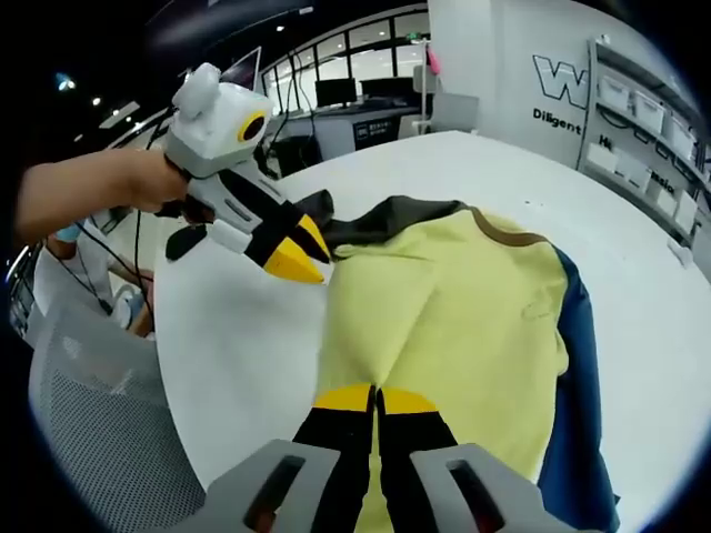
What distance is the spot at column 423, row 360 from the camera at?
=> 171 mm
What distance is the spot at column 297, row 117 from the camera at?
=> 2163 mm
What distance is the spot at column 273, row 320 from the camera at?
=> 215 mm
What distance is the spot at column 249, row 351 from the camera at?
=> 191 mm
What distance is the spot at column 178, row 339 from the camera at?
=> 201 mm
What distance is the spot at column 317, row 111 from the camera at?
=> 2199 mm
